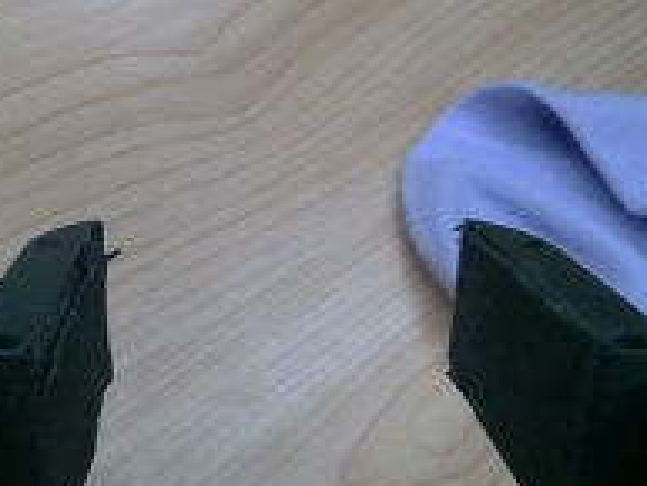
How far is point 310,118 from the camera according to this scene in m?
0.20

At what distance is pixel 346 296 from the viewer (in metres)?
0.17

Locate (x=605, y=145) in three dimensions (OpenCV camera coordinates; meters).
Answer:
(0.070, -0.025, 0.198)

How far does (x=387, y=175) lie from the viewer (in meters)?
0.20

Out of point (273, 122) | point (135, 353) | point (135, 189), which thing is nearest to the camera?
point (135, 353)

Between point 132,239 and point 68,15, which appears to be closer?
point 132,239

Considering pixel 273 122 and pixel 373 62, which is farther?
pixel 373 62

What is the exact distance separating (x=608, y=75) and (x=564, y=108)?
0.166 feet

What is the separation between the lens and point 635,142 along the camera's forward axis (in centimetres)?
20.4

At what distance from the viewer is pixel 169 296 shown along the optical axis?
0.17 metres

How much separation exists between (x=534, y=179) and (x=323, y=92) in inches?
2.40

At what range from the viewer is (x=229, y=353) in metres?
0.16

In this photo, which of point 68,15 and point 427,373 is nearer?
point 427,373

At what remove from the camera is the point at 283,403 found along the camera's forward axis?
15.7 cm

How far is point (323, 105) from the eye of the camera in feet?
0.68

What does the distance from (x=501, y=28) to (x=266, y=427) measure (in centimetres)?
15.1

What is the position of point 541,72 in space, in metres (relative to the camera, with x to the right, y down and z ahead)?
(0.064, -0.051, 0.231)

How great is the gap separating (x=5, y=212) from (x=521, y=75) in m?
0.15

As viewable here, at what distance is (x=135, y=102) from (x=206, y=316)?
0.07 meters

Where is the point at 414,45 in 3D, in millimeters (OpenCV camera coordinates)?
(26, -60, 226)

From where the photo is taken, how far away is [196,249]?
0.567 feet

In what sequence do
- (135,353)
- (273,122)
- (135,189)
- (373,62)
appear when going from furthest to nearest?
(373,62), (273,122), (135,189), (135,353)

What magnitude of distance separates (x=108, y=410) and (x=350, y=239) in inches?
2.83
